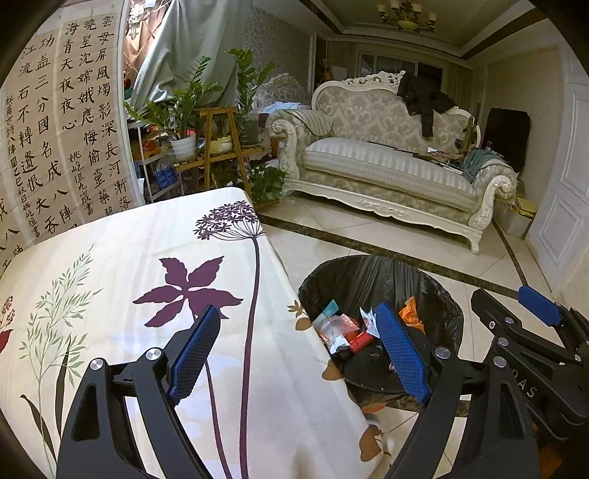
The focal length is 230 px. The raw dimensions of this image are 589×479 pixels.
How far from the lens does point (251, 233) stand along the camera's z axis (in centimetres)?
32.7

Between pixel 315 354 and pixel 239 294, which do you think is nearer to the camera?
pixel 315 354

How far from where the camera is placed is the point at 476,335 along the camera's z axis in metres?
0.796

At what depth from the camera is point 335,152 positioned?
4.622ft

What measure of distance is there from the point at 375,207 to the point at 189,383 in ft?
5.242

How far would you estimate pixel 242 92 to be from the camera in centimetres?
105.9

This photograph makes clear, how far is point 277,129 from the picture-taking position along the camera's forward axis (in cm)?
147.9

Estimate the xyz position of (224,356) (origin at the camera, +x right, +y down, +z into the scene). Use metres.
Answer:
(-0.066, 0.098, 0.180)

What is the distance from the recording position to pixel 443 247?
1.366 m

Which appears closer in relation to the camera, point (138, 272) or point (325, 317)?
point (138, 272)

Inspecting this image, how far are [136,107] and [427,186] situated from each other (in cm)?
180.2

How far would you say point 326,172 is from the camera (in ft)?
4.990

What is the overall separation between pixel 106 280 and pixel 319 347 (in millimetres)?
299

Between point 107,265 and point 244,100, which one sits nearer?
point 107,265

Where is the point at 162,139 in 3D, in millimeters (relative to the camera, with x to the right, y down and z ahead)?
(-863, -692, 1137)

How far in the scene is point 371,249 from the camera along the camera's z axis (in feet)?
4.340

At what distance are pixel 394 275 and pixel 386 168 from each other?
3.731 ft

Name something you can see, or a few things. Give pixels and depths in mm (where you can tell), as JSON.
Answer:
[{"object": "bin", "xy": [376, 272], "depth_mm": 413}, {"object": "calligraphy screen", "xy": [55, 128]}]
